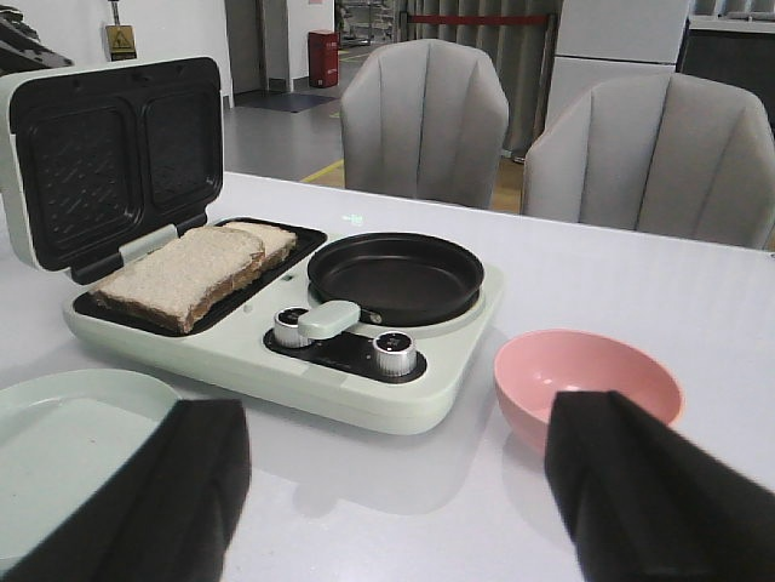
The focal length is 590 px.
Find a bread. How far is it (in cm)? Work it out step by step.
Position in the image: (173, 285)
Edges: (130, 313), (261, 240)
Size in the image = √((261 − 130)² + (313 − 240)²) = 150 px
Actual size ≈ 13.1 cm
Distance = focal length × actual size / size in the image = 590 × 13.1 / 150 = 51.5 cm
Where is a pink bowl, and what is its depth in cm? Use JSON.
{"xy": [545, 363], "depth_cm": 48.8}
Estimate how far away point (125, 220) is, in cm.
57.4
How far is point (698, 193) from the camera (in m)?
1.186
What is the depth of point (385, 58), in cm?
174.9
